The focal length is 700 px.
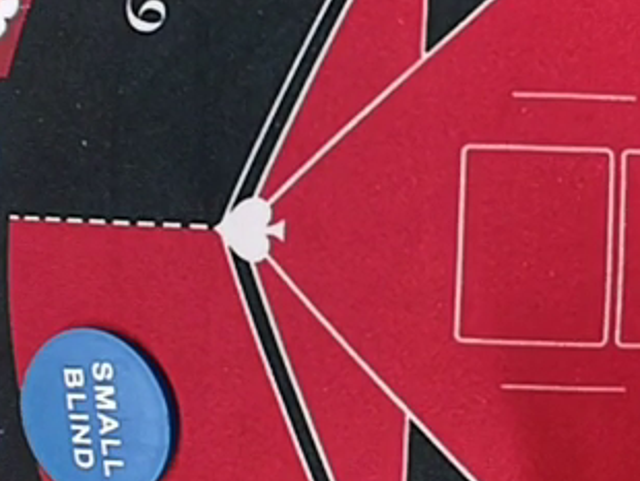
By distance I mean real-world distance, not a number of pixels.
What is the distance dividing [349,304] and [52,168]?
0.093 m

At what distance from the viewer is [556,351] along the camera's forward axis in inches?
6.00

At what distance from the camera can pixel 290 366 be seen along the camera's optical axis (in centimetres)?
16.9

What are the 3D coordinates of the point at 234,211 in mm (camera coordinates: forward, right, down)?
(173, -21, -7)

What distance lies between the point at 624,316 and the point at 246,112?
0.103m

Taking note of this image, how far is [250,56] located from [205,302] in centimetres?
6.3

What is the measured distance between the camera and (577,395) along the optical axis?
0.495 ft

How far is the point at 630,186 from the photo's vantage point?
0.149 metres

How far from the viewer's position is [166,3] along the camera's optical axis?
181 millimetres

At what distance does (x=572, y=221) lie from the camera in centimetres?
15.2

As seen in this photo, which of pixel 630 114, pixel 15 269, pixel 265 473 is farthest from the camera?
pixel 15 269

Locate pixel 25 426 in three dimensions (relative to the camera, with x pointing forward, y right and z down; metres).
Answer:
(0.185, -0.085, 0.052)

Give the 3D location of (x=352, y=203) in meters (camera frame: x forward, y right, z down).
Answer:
(0.166, 0.008, -0.009)

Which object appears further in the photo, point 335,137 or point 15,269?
point 15,269

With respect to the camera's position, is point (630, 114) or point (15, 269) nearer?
point (630, 114)

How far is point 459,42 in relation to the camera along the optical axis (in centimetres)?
16.0

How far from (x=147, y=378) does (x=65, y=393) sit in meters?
0.027

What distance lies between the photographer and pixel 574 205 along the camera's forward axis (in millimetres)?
152

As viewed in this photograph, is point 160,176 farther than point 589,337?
Yes

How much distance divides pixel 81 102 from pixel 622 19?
0.144 metres

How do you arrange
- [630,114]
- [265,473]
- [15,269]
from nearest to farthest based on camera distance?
[630,114]
[265,473]
[15,269]

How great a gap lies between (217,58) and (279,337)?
7.2cm

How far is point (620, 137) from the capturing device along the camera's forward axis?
0.491 ft
